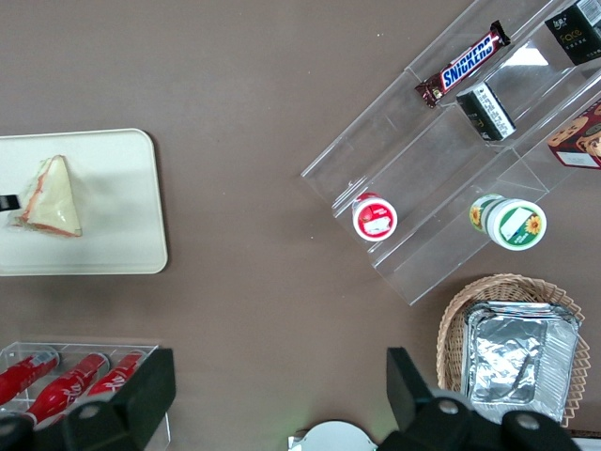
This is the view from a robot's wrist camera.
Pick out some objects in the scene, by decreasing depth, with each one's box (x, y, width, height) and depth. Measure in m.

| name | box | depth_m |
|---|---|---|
| white rectangular tray | [0, 129, 167, 147] | 0.618 |
| clear plastic bin | [372, 150, 175, 153] | 0.609 |
| wicker basket | [437, 274, 154, 154] | 0.599 |
| clear plastic shelf | [302, 0, 299, 303] | 0.582 |
| snickers chocolate bar | [415, 21, 96, 86] | 0.491 |
| white plastic cup | [352, 193, 45, 48] | 0.420 |
| small black box | [456, 82, 60, 59] | 0.413 |
| white plastic cup | [470, 194, 77, 57] | 0.367 |

